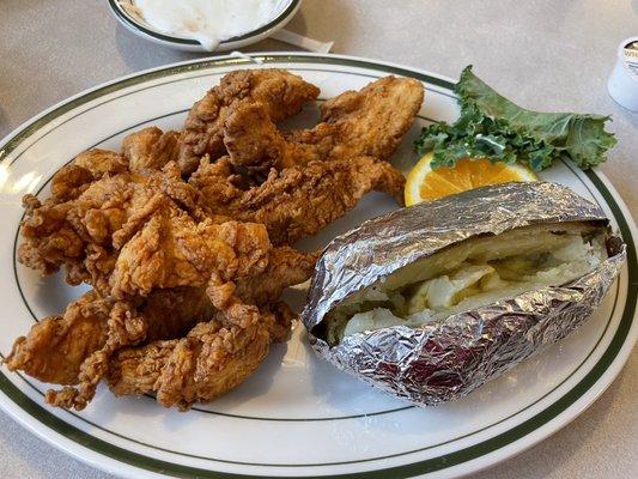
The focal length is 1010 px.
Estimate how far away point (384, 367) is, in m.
0.382
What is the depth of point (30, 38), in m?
0.592
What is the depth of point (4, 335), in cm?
41.8
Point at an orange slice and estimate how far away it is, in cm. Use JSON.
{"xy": [459, 177], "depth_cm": 48.3}
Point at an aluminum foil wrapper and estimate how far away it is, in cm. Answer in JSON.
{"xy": [460, 333], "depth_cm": 37.4}
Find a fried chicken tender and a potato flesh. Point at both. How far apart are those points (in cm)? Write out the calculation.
Fried chicken tender: pixel (135, 325), depth: about 39.6 cm
Potato flesh: pixel (471, 278), depth: about 39.3 cm
Offset in the image plane: about 13.3 cm
Depth offset = 39.6 - 39.3 = 0.3 cm
Distance = sqrt(offset in the image plane^2 + depth offset^2) = sqrt(13.3^2 + 0.3^2) = 13.3 cm
